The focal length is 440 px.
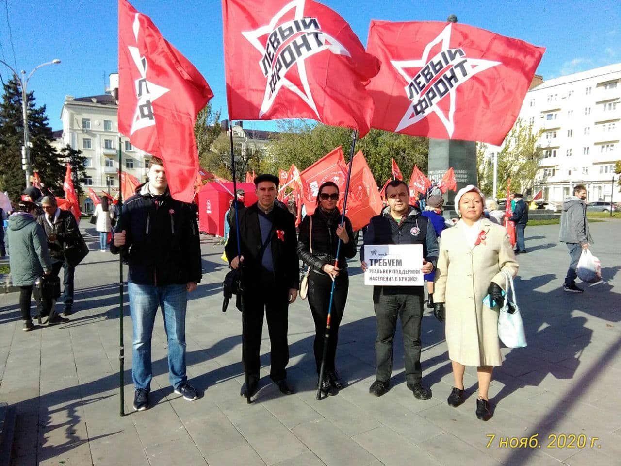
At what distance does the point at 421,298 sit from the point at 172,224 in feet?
7.66

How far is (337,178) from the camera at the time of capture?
32.1ft

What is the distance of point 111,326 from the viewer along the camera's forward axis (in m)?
6.48

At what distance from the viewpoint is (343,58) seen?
12.2 feet

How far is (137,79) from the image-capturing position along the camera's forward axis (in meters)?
3.62

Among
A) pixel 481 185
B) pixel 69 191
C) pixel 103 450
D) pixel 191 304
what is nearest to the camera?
pixel 103 450

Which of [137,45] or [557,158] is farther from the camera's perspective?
[557,158]

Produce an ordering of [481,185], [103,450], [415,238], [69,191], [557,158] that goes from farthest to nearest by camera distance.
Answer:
[557,158]
[481,185]
[69,191]
[415,238]
[103,450]

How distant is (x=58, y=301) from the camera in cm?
802

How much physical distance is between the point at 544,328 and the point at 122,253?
5.48m

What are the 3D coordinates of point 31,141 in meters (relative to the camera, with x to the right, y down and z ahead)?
(-29.43, -9.66, 46.31)

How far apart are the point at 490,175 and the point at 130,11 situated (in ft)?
139

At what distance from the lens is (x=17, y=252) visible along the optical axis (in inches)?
239

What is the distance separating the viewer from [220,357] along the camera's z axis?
5.18 metres

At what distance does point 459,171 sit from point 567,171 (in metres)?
60.1

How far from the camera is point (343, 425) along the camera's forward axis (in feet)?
11.6

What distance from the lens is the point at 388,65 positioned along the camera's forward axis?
4273 mm

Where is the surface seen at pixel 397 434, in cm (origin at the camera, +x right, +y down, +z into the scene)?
(67, 155, 338)

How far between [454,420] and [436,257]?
1381mm

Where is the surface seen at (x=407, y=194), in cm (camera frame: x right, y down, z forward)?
(88, -35, 399)

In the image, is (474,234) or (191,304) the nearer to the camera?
(474,234)

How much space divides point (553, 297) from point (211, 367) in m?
6.27
